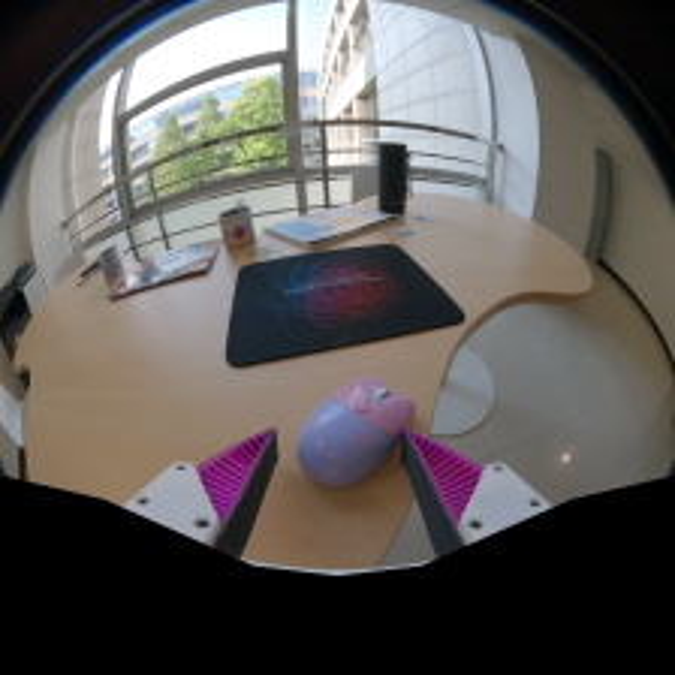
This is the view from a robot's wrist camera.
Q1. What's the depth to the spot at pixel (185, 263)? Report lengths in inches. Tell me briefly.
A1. It's 19.2 inches away.

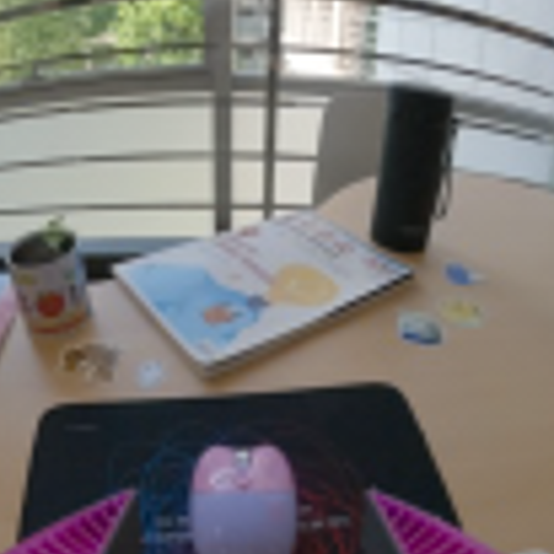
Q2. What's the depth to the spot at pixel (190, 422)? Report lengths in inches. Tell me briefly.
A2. It's 13.5 inches away.

